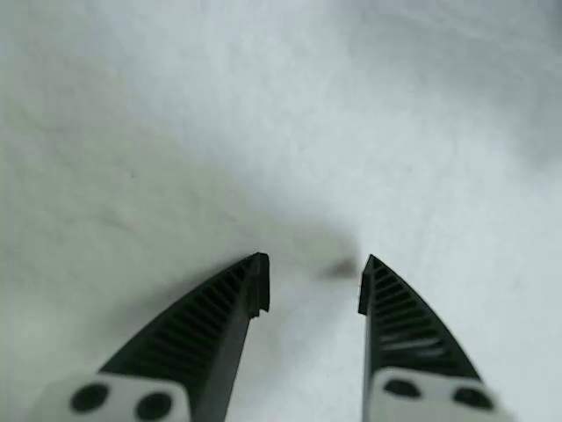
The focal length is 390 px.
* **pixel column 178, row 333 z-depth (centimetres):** 9.1
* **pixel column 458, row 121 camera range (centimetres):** 13.0
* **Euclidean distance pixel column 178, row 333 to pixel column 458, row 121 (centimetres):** 10.6
